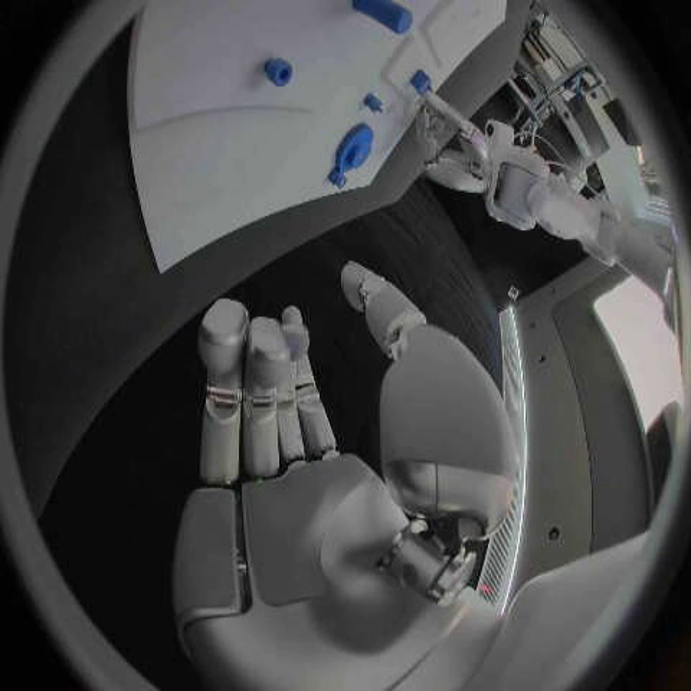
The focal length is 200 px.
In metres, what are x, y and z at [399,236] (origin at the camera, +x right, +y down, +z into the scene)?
(0.430, -0.625, 1.280)

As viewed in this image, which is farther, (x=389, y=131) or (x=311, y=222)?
(x=311, y=222)

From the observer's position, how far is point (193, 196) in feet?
0.353

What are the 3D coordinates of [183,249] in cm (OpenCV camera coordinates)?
(-14.5, -7.0, 13.6)

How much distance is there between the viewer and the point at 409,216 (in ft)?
4.864

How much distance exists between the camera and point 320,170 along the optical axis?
211 mm

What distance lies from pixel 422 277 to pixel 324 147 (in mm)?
1266

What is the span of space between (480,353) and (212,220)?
6.171 ft

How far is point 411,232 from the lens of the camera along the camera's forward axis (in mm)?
1395

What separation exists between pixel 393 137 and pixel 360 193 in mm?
144

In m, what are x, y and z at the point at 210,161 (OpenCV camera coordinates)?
(-0.094, -0.107, 0.098)

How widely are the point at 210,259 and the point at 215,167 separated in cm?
10.3

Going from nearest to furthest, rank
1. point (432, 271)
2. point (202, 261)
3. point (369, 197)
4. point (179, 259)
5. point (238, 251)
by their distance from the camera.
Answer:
point (179, 259) → point (202, 261) → point (238, 251) → point (369, 197) → point (432, 271)

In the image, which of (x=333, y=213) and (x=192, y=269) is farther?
(x=333, y=213)

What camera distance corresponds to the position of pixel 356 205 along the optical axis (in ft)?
1.415

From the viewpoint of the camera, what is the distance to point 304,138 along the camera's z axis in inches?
5.87

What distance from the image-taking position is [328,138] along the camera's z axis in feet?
0.560

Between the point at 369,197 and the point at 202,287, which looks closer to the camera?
the point at 202,287

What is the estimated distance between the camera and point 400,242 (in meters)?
1.269

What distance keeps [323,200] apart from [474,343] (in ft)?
5.399

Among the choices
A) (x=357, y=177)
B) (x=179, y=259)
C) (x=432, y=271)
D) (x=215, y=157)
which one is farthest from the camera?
(x=432, y=271)

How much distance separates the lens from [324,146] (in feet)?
0.582

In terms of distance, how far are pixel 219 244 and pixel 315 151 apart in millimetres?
138
